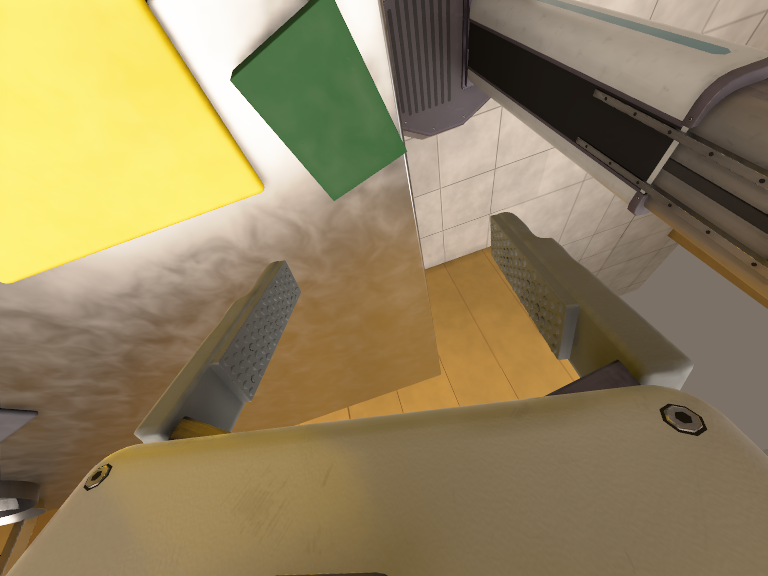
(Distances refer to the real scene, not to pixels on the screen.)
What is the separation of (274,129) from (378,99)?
0.100 meters

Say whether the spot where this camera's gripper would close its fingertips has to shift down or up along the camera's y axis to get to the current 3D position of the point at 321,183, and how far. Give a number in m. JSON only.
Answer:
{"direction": "up", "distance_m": 0.100}

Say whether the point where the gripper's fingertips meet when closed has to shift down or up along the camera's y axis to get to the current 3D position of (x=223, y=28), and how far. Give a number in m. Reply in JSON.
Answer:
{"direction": "up", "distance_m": 0.189}

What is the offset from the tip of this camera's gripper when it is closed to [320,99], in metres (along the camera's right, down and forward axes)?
(-0.058, -0.152, 0.103)

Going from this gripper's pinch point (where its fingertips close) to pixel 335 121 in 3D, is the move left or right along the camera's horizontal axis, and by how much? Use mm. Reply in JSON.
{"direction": "left", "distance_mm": 48}

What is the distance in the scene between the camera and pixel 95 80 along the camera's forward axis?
21.3 cm

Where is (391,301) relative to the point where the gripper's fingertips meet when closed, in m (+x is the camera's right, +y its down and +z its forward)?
(0.014, 0.043, 0.422)

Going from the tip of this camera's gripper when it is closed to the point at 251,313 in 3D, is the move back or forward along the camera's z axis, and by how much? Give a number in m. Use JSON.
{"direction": "back", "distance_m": 0.034}

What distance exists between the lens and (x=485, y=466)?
1.48 inches

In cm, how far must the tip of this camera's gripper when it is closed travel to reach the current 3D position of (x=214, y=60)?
24.1

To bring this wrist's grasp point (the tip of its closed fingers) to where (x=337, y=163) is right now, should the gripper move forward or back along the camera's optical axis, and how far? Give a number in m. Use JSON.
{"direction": "forward", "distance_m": 0.150}

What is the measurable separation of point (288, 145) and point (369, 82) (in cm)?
9.4

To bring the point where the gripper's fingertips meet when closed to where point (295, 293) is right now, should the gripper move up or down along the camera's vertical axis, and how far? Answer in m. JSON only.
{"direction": "down", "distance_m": 0.019}

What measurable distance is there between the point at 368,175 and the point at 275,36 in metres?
0.137

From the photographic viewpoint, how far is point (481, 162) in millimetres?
1396

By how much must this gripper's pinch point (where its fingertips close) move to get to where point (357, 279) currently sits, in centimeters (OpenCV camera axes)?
(-4.8, 0.1, 34.3)

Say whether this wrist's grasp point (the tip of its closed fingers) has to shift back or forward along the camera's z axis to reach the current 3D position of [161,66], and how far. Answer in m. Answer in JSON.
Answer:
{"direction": "forward", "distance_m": 0.071}

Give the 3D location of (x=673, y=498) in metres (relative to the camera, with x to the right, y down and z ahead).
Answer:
(0.032, 0.023, 0.031)

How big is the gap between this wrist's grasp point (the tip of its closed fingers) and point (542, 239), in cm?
7.1

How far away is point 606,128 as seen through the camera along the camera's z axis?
467mm
